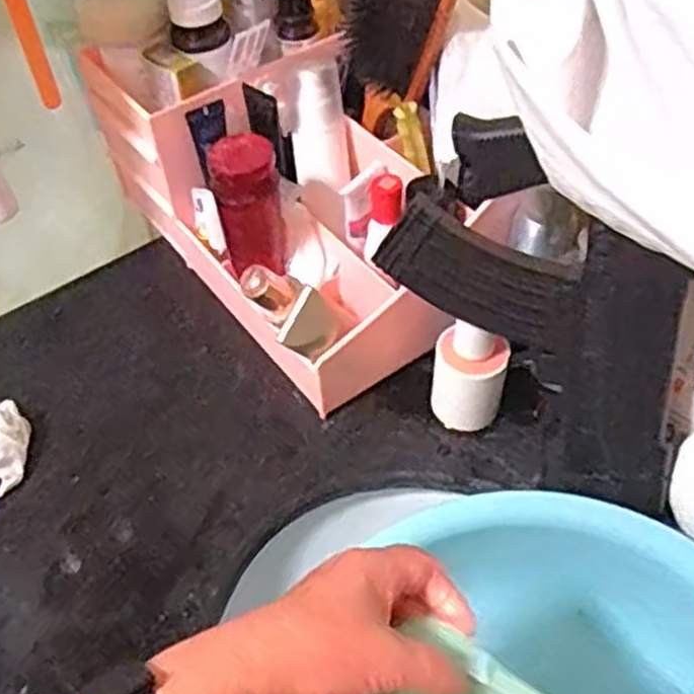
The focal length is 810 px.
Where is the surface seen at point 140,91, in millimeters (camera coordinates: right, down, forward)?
(-174, -215, 673)

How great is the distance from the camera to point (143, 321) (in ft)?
2.298

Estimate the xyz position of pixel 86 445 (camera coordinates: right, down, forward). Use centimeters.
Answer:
(-20.1, 7.6, 61.4)

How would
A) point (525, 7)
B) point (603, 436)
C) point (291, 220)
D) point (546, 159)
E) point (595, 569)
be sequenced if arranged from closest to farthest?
point (525, 7) < point (546, 159) < point (603, 436) < point (595, 569) < point (291, 220)

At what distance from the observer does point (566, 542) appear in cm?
57.3

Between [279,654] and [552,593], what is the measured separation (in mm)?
315

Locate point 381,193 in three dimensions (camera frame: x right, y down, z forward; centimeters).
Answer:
(2.5, -11.3, 59.5)

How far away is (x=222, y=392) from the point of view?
0.645 meters

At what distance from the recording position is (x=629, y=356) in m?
0.490

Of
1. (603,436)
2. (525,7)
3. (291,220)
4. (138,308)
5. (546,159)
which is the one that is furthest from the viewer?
(138,308)

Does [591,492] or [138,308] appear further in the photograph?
[138,308]

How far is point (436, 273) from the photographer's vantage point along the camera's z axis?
51.0cm

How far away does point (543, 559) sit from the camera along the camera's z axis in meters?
0.576

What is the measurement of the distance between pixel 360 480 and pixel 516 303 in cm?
18.2

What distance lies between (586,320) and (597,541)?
17.5cm

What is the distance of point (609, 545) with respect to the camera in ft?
1.876

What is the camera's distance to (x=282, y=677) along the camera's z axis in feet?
1.065

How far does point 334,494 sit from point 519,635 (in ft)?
0.550

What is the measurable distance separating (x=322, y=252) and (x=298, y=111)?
0.117 meters

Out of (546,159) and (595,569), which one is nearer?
(546,159)

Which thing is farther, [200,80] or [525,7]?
[200,80]

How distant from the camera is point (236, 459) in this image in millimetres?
604

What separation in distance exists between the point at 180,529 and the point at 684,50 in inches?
16.74
